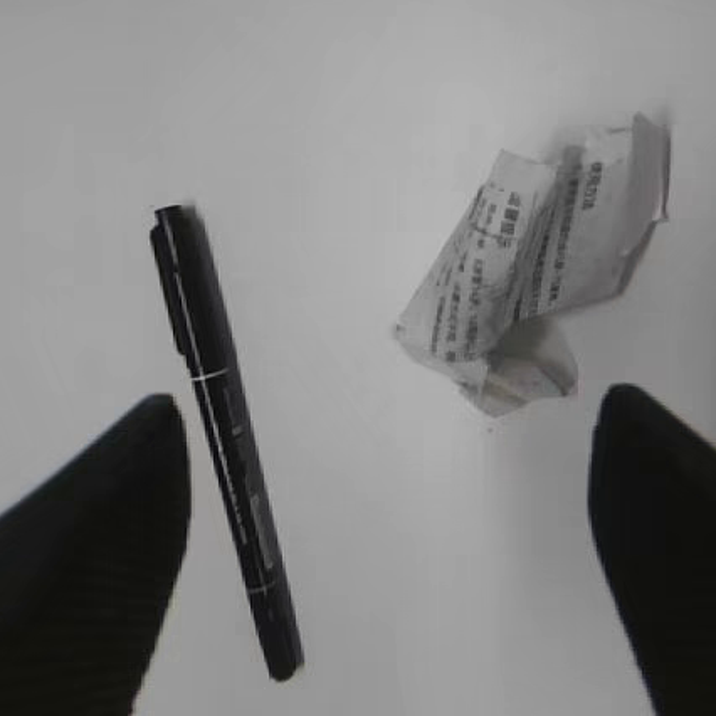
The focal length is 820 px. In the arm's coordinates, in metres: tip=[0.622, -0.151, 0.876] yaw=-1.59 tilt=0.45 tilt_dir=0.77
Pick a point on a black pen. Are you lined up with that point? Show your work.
Black pen: at (179, 237)
Spot straight below the gripper: (484, 361)
Gap right in the picture ≈ -0.090 m
Gap up in the picture ≈ 0.025 m
Picture right, in the arm's axes = (cos(yaw), sin(yaw)) = (cos(-1.59), sin(-1.59)) = (-0.019, -1.000)
Picture up, in the arm's axes = (-sin(yaw), cos(yaw)) = (1.000, -0.019)
Move = gap right × picture right + gap up × picture up = -0.090 × (-0.019, -1.000) + 0.025 × (1.000, -0.019) = (0.027, 0.090) m
Target = tip + move = (0.622, -0.151) + (0.027, 0.090) = (0.649, -0.061) m
Distance to move = √(0.027² + 0.090²) = 0.094 m
Lined up (within 0.02 m)? 0.094 ≥ 0.02, so no
